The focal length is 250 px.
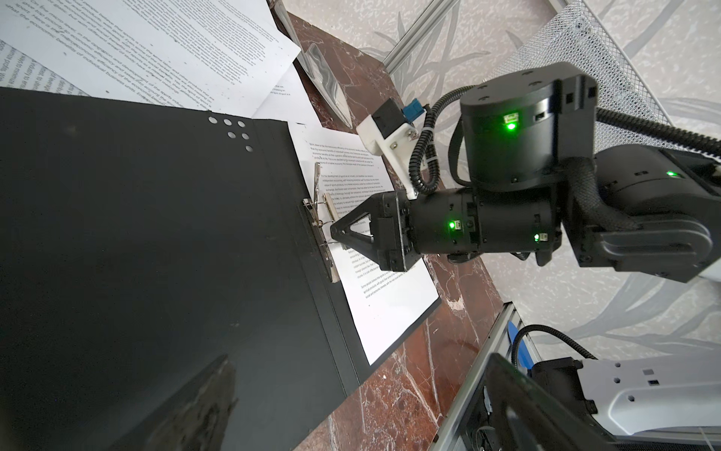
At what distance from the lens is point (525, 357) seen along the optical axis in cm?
55.3

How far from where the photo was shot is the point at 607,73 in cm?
47.3

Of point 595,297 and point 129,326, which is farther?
point 595,297

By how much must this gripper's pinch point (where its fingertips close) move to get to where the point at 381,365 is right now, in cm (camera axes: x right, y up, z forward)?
(2.7, -10.9, 21.2)

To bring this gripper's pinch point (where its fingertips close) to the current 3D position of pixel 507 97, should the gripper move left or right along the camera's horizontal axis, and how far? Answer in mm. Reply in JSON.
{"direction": "right", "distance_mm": 86}

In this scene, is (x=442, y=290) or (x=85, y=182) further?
(x=442, y=290)

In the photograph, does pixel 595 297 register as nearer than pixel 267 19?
No

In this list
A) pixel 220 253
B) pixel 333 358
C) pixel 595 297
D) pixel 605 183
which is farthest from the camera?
pixel 595 297

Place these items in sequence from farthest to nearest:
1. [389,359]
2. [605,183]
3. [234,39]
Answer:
[234,39]
[389,359]
[605,183]

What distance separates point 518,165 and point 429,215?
0.251ft

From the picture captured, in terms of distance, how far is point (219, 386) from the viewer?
0.085 metres

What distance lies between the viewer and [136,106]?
0.773 feet

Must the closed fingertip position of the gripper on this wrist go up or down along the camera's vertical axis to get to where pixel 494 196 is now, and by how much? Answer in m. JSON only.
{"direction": "up", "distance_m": 0.070}

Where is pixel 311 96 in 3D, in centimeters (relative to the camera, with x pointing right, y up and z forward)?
(-8.1, 20.2, 42.9)

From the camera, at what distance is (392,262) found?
222 millimetres

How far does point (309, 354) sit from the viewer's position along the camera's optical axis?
252 millimetres

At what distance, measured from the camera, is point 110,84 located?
229 millimetres

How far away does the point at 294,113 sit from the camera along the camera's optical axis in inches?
14.98

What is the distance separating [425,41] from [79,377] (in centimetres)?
86.7

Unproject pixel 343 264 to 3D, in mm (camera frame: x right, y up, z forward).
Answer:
(-21, -49, 325)

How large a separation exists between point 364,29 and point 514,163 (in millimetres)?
653

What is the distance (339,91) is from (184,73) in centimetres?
24.7

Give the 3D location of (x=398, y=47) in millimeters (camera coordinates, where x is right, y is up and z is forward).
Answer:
(112, 476, 729)

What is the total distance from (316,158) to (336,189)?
0.168 ft

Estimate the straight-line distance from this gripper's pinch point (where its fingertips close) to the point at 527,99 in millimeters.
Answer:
157

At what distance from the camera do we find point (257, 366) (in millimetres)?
218

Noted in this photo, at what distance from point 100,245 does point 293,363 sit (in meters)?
0.175
